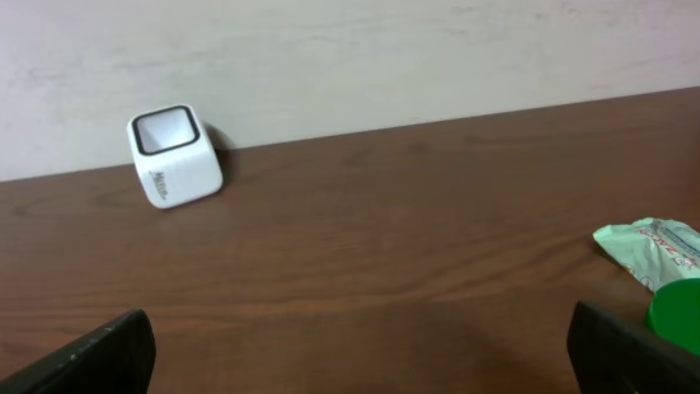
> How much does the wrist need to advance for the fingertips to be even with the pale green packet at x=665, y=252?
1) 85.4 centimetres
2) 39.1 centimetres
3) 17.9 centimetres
3)
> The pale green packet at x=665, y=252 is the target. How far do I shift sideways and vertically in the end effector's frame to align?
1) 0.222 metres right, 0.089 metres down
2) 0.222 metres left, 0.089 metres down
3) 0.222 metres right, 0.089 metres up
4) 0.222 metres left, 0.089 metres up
1)
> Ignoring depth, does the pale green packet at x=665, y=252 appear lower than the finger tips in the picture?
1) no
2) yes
1)
